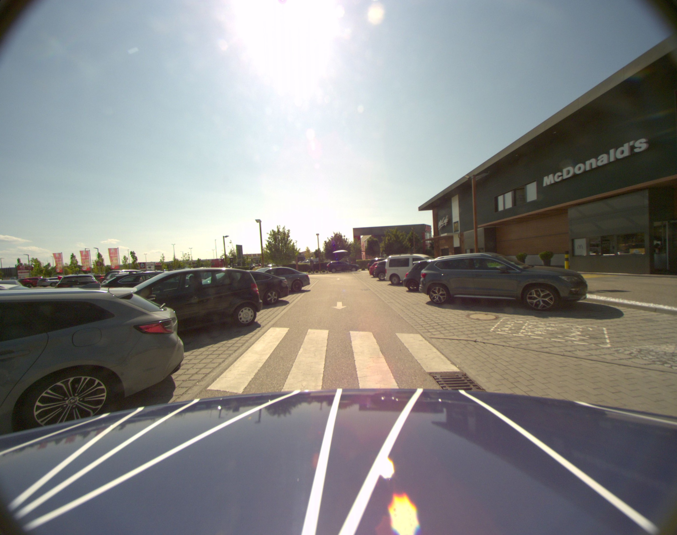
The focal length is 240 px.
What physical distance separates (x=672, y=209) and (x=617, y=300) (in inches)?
297

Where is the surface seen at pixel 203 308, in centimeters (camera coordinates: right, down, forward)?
(-313, 88, 544)

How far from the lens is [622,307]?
21.1ft

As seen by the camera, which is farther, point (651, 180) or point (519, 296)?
point (651, 180)

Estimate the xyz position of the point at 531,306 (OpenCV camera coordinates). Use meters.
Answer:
(5.04, 0.96, 6.24)

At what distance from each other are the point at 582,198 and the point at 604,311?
485 inches

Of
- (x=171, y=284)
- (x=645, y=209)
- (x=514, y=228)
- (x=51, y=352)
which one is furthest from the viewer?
(x=514, y=228)

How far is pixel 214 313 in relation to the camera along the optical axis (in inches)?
223

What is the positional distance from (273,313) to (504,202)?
22.7 metres

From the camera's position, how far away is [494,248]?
22.1 metres

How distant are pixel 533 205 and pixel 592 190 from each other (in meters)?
4.14

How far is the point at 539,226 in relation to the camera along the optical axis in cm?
1741

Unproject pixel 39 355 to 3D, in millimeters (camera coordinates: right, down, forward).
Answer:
(-2796, 795, 2213)

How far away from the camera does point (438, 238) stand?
104ft

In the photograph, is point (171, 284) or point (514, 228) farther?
point (514, 228)

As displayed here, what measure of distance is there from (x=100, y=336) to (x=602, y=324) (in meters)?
8.87

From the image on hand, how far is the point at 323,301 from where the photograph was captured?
10.6 metres

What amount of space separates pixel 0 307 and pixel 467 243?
2861cm

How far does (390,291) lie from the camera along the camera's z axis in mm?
12968

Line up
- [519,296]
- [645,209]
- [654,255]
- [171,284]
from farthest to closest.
[654,255] > [645,209] > [519,296] > [171,284]

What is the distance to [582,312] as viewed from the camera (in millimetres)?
6368

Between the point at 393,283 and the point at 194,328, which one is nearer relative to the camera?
the point at 194,328

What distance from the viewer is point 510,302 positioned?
650cm
